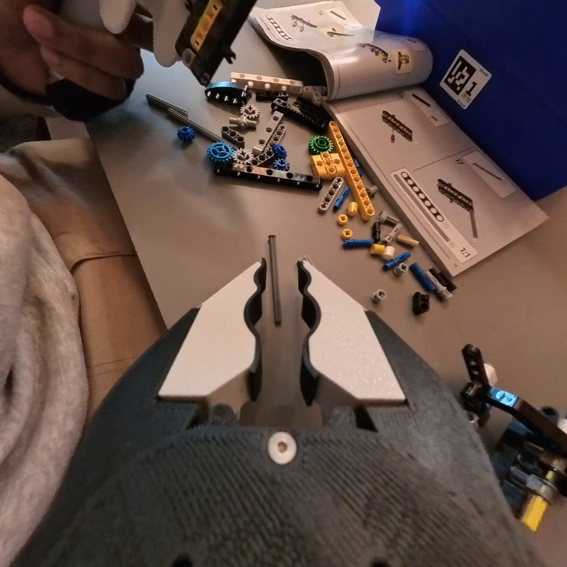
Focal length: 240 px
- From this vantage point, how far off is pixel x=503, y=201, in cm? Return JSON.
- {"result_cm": 21.4}
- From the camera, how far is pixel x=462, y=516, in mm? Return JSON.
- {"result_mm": 41}
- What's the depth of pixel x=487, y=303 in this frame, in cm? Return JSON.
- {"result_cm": 18.0}
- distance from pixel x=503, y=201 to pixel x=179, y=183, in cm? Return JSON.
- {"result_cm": 28.0}
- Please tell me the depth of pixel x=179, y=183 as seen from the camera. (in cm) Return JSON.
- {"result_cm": 18.5}
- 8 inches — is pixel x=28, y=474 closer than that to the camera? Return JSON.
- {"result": true}
